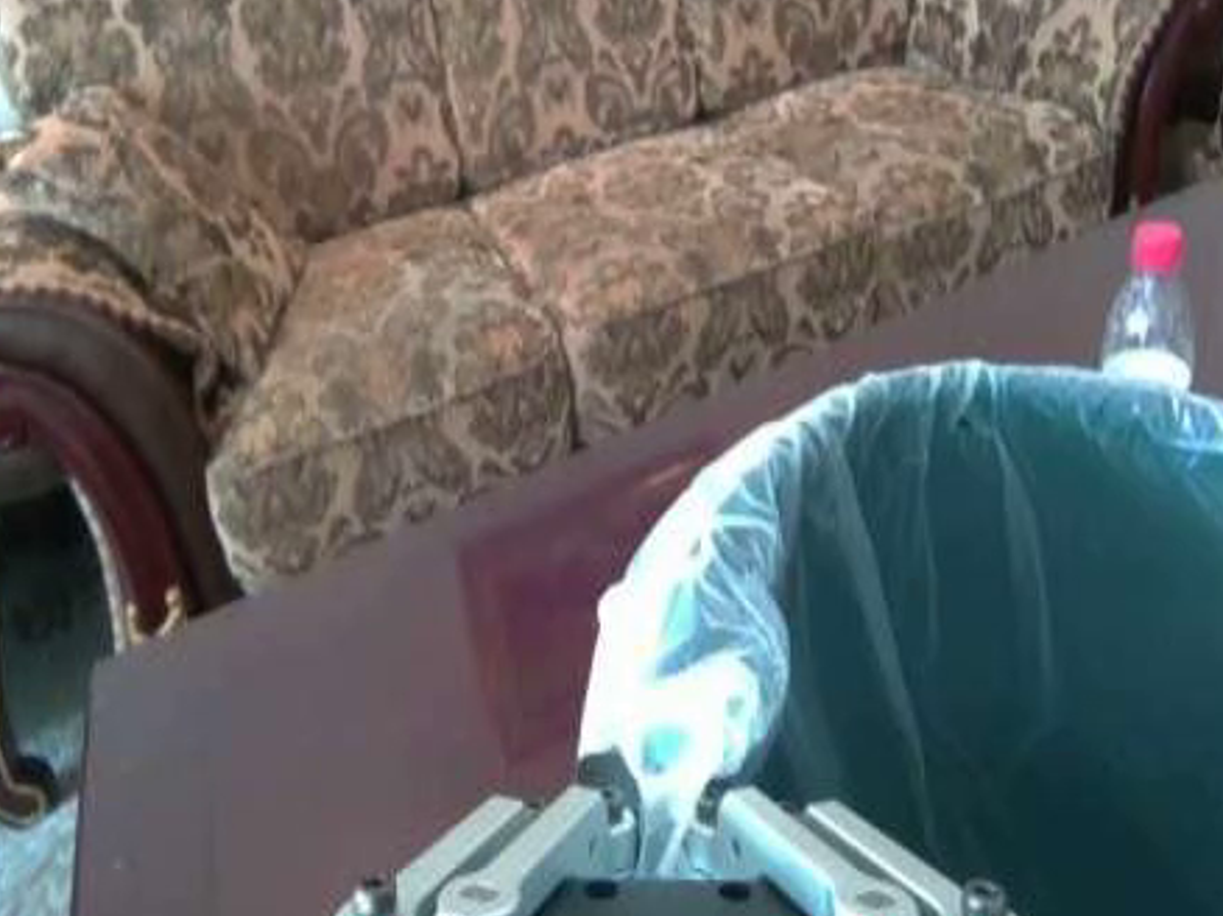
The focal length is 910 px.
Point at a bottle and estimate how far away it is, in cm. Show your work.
Position in the image: (1151, 342)
Opposite edges: (1116, 296), (1188, 308)
Span in the image = sqrt((1188 - 1116)**2 + (308 - 296)**2) = 73 px
True span ~ 5.4 cm
Depth = focal length * true span / span in the image = 910 * 5.4 / 73 = 67.3 cm
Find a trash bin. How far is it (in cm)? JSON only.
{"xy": [1126, 646], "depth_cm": 28.8}
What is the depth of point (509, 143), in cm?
183.7
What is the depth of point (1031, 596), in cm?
30.3
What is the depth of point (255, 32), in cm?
164.4
